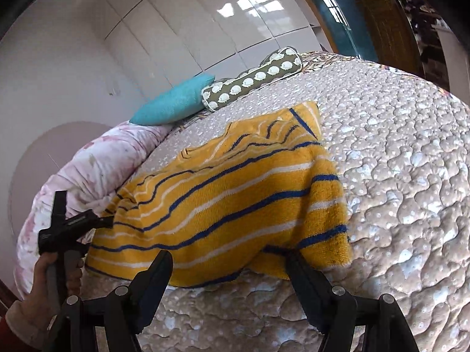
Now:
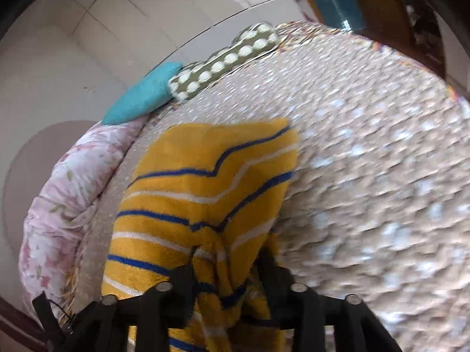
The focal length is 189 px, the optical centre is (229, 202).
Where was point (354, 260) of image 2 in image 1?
[388, 173]
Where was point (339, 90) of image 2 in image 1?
[354, 92]
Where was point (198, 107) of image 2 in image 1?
[231, 111]
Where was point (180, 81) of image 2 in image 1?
[212, 91]
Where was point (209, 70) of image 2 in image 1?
[239, 85]
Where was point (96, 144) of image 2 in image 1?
[122, 138]
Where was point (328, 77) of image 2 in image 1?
[345, 86]
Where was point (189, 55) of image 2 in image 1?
hidden
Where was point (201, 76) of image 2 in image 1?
[232, 89]
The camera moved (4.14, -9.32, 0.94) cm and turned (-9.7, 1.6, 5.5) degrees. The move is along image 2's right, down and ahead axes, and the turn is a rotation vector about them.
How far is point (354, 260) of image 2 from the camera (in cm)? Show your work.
Match in image 1: (388, 173)
Lens distortion: too large to triangulate
Estimated depth ≈ 10.0 cm
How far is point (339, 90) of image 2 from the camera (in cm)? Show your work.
Match in image 1: (354, 92)
Lens distortion: too large to triangulate
Estimated depth ≈ 18.7 cm
